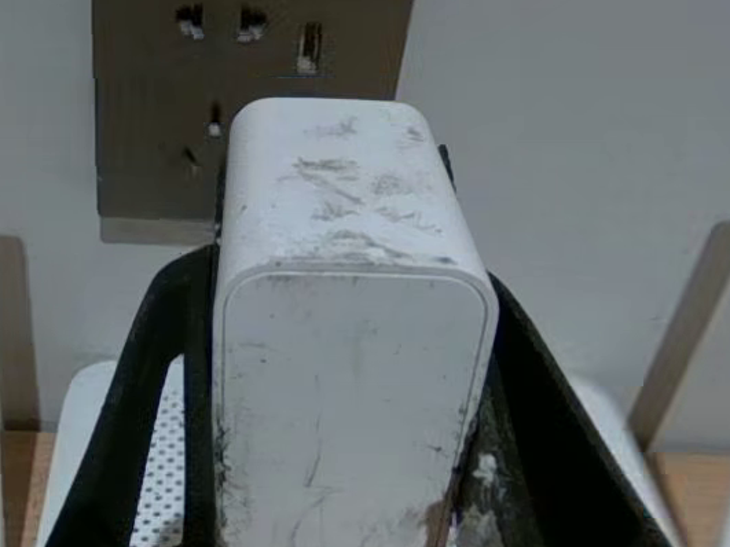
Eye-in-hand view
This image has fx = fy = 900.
* **the adapter seen at (x=348, y=336) camera range (mm):** 89
* **real distance the spot at (x=347, y=341) to the wall socket seen at (x=248, y=77) (mm):** 174
* **distant one of the spot at (x=17, y=518), the spot at (x=347, y=341):** spot at (x=17, y=518)
